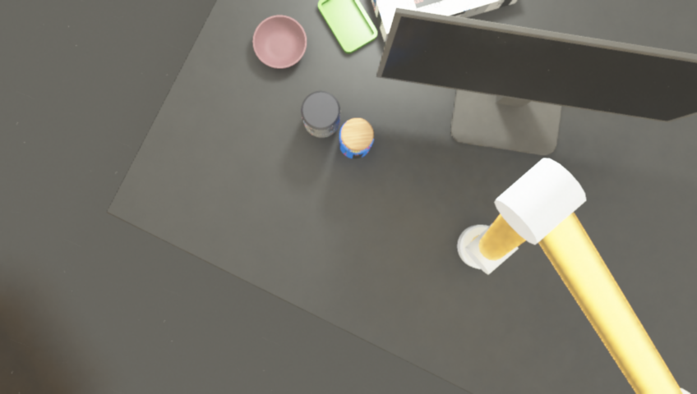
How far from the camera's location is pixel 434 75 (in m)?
1.039

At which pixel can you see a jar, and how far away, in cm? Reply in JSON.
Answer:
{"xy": [356, 138], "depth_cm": 109.0}

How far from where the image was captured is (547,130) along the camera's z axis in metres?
1.218

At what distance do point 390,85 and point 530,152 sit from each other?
1.039ft

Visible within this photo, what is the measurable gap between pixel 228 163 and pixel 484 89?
20.64 inches

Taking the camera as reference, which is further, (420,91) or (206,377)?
(206,377)

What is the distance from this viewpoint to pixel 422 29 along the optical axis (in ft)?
2.684

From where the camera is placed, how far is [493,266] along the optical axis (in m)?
1.092

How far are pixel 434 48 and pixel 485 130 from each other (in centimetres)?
36.6

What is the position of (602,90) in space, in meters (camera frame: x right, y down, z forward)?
(0.419, -0.175, 0.979)

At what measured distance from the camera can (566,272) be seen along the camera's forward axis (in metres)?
0.689

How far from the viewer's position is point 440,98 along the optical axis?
4.021 ft

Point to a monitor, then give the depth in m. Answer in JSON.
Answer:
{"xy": [533, 77], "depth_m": 0.964}

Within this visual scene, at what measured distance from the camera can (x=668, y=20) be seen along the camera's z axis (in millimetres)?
1244

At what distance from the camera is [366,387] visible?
6.071ft

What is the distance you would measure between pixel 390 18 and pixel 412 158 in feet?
0.920

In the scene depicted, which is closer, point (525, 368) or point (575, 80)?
point (575, 80)

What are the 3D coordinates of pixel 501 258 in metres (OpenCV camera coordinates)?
(0.282, 0.114, 1.093)

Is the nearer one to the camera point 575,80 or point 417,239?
point 575,80
